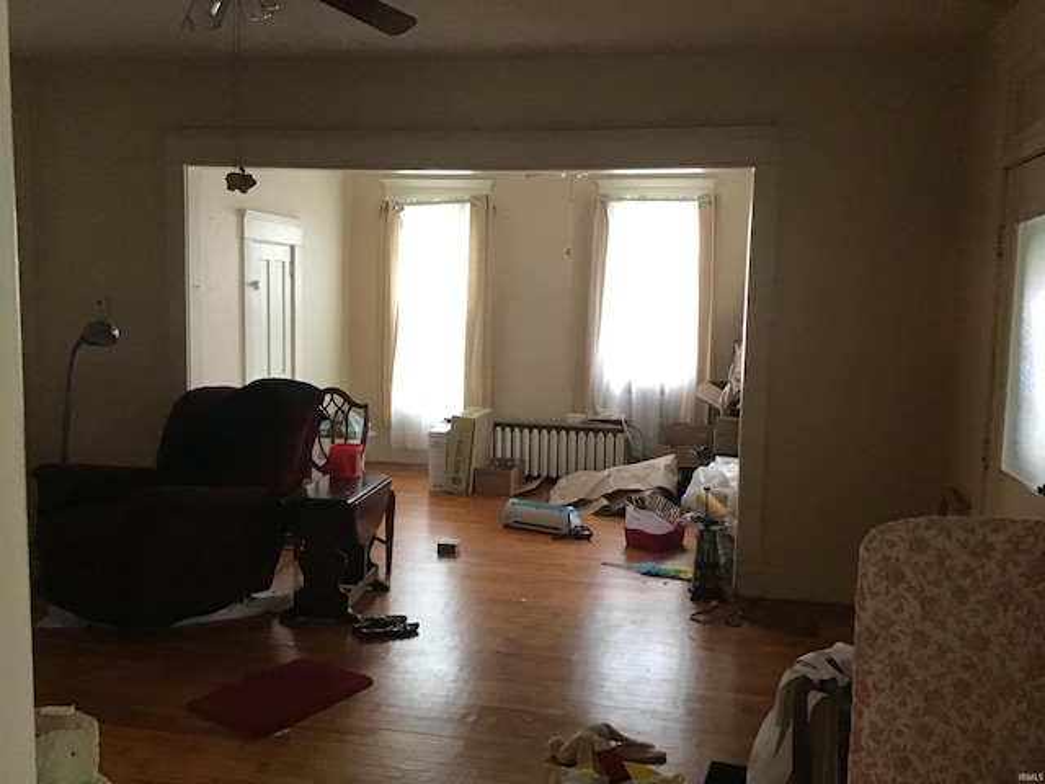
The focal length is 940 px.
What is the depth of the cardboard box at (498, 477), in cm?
675.8
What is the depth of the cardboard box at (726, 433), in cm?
594.5
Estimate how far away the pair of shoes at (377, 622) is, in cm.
395.9
